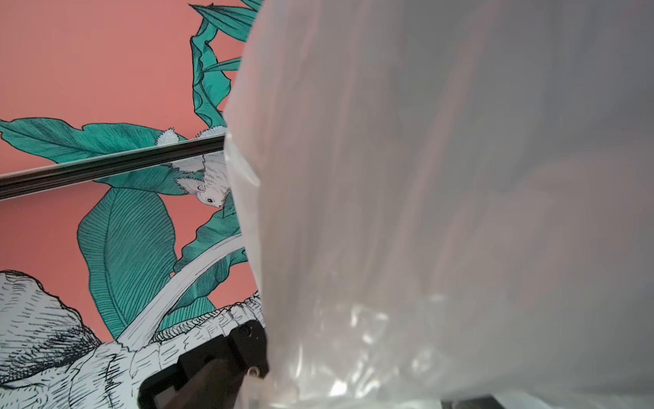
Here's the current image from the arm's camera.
Q1. What is the range offset of the point at (237, 253) behind the point at (108, 47) (centimetres)? Round it.
A1. 24 centimetres

Q2. I'd like the distance from the camera to the point at (81, 139). (in centimetres) Round it.
A2. 60 centimetres

Q3. Estimate the camera's range to the point at (134, 137). (in centimetres) Round it.
A3. 67 centimetres

Q4. Need depth of the point at (234, 66) from the camera. (in centimetres) Round it.
A4. 62 centimetres

Q5. Please compute the straight-line distance between the point at (237, 253) and the point at (129, 304). (in centimetres) Round it.
A5. 25 centimetres

Q6. Distance between the point at (234, 66) and the point at (108, 47) please
(in centimetres) Round it.
A6. 22 centimetres

Q7. Give the depth of the point at (164, 267) relative to the camera. (in centimetres) Round it.
A7. 64 centimetres

Q8. how about the point at (129, 304), is it farther than 100 centimetres from the camera
(yes/no)
A8. no

